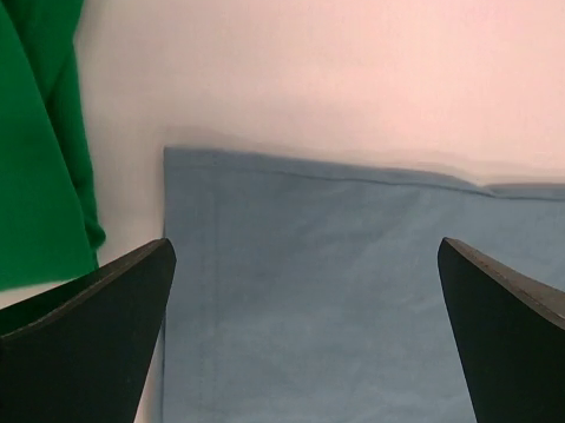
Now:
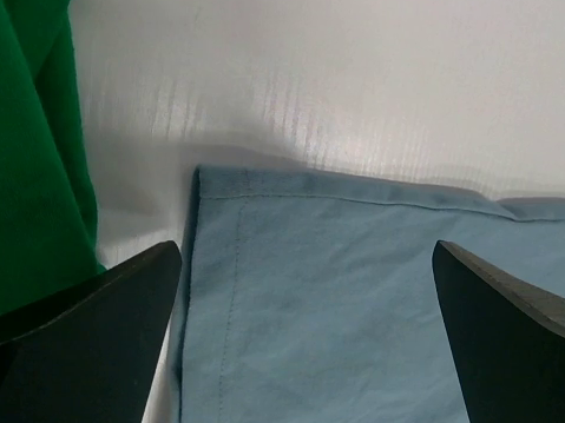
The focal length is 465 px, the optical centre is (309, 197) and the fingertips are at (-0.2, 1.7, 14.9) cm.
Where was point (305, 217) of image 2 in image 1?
[276, 194]
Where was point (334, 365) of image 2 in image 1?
[319, 350]
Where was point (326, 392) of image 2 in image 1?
[312, 380]
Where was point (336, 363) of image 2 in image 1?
[321, 347]
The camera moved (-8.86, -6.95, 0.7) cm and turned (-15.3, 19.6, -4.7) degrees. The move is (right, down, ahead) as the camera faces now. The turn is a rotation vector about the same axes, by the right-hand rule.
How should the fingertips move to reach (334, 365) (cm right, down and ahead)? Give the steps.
Match in image 1: (319, 350)
Lens distortion: small
With the camera's turn undone = (319, 350) rotated by (15.3, -19.6, 4.7) degrees = (150, 218)
Shift in x = 150 - 334 = -184 px
Pixels from centre = 150 - 309 = -159 px
Depth = (focal length × move right - pixels from centre × move ahead) / shift = (465 × (-8.86) - (-159) × 0.7) / (-184) = (-4119.9 - (-111.3)) / (-184) = -4008.6 / (-184) = 21.8 cm
Right of the camera = (x - centre x) × depth / focal length = (334 - 309) × 21.8 / 465 = 1.2 cm
Down from the camera = (y - centre y) × depth / focal length = (365 - 197) × 21.8 / 465 = 7.9 cm
Offset = (right, down, depth) - fingertips = (1.2, 7.9, 21.8) - (-0.2, 1.7, 14.9) = (1.4, 6.2, 6.9) cm
Would the fingertips close on that exact spot? no
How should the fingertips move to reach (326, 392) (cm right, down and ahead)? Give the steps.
Match in image 1: (312, 380)
Lens distortion: small
With the camera's turn undone = (312, 380) rotated by (15.3, -19.6, 4.7) degrees = (141, 246)
Shift in x = 141 - 326 = -185 px
Pixels from centre = 141 - 309 = -168 px
Depth = (focal length × move right - pixels from centre × move ahead) / shift = (465 × (-8.86) - (-168) × 0.7) / (-185) = (-4119.9 - (-117.6)) / (-185) = -4002.3 / (-185) = 21.6 cm
Right of the camera = (x - centre x) × depth / focal length = (326 - 309) × 21.6 / 465 = 0.8 cm
Down from the camera = (y - centre y) × depth / focal length = (392 - 197) × 21.6 / 465 = 9.1 cm
Offset = (right, down, depth) - fingertips = (0.8, 9.1, 21.6) - (-0.2, 1.7, 14.9) = (1.0, 7.4, 6.7) cm
Would the fingertips close on that exact spot? no
